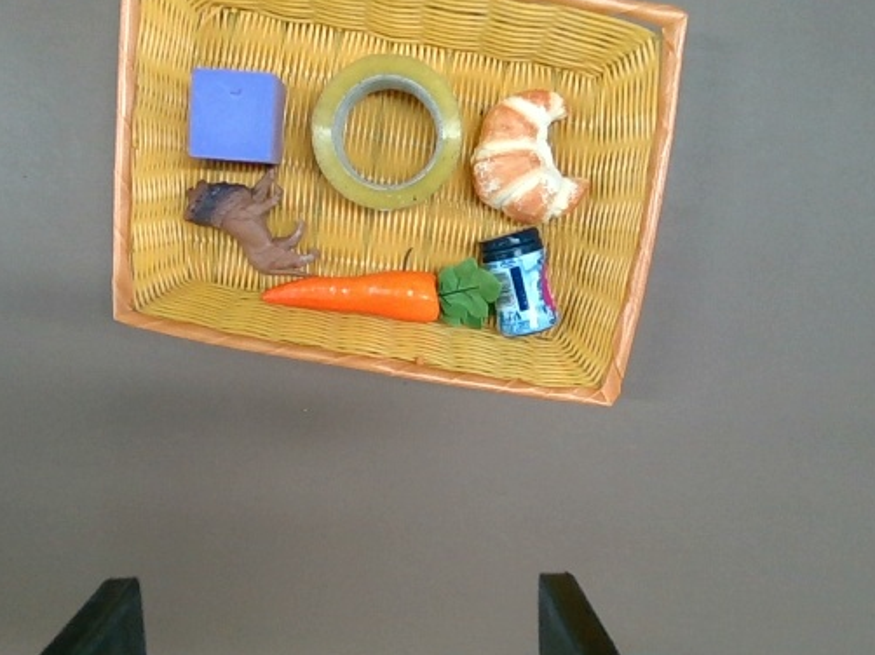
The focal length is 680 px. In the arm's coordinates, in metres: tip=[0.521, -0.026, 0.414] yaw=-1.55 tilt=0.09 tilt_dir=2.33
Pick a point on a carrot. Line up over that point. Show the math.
Carrot: pixel (401, 295)
Spot straight below the gripper: (403, 327)
Error right in the image: about -0.001 m
Error up in the image: about 0.027 m
Image right, in the arm's axes = (cos(yaw), sin(yaw)) = (cos(-1.55), sin(-1.55)) = (0.021, -1.000)
Image up, in the arm's axes = (-sin(yaw), cos(yaw)) = (1.000, 0.021)
Move = error right * image right + error up * image up = -0.001 * (0.021, -1.000) + 0.027 * (1.000, 0.021) = (0.027, 0.002) m
Goal = tip + move = (0.521, -0.026) + (0.027, 0.002) = (0.548, -0.024) m
Distance to move = sqrt(0.027^2 + 0.002^2) = 0.027 m
Already lined up (within 0.02 m)? 0.027 >= 0.02, so no
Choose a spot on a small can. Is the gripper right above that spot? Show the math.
Small can: pixel (513, 258)
Spot straight below the gripper: (403, 327)
Error right in the image: about 0.084 m
Error up in the image: about 0.055 m
Image right, in the arm's axes = (cos(yaw), sin(yaw)) = (cos(-1.55), sin(-1.55)) = (0.021, -1.000)
Image up, in the arm's axes = (-sin(yaw), cos(yaw)) = (1.000, 0.021)
Move = error right * image right + error up * image up = 0.084 * (0.021, -1.000) + 0.055 * (1.000, 0.021) = (0.057, -0.083) m
Goal = tip + move = (0.521, -0.026) + (0.057, -0.083) = (0.578, -0.109) m
Distance to move = sqrt(0.057^2 + (-0.083)^2) = 0.101 m
Lined up (within 0.02 m)? 0.101 >= 0.02, so no
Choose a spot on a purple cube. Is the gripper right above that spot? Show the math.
Purple cube: pixel (237, 107)
Spot straight below the gripper: (403, 327)
Error right in the image: about -0.117 m
Error up in the image: about 0.167 m
Image right, in the arm's axes = (cos(yaw), sin(yaw)) = (cos(-1.55), sin(-1.55)) = (0.021, -1.000)
Image up, in the arm's axes = (-sin(yaw), cos(yaw)) = (1.000, 0.021)
Move = error right * image right + error up * image up = -0.117 * (0.021, -1.000) + 0.167 * (1.000, 0.021) = (0.165, 0.121) m
Goal = tip + move = (0.521, -0.026) + (0.165, 0.121) = (0.686, 0.095) m
Distance to move = sqrt(0.165^2 + 0.121^2) = 0.205 m
Lined up (within 0.02 m)? 0.205 >= 0.02, so no
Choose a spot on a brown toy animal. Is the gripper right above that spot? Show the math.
Brown toy animal: pixel (237, 208)
Spot straight below the gripper: (403, 327)
Error right in the image: about -0.129 m
Error up in the image: about 0.097 m
Image right, in the arm's axes = (cos(yaw), sin(yaw)) = (cos(-1.55), sin(-1.55)) = (0.021, -1.000)
Image up, in the arm's axes = (-sin(yaw), cos(yaw)) = (1.000, 0.021)
Move = error right * image right + error up * image up = -0.129 * (0.021, -1.000) + 0.097 * (1.000, 0.021) = (0.094, 0.131) m
Goal = tip + move = (0.521, -0.026) + (0.094, 0.131) = (0.615, 0.105) m
Distance to move = sqrt(0.094^2 + 0.131^2) = 0.161 m
Lined up (within 0.02 m)? 0.161 >= 0.02, so no
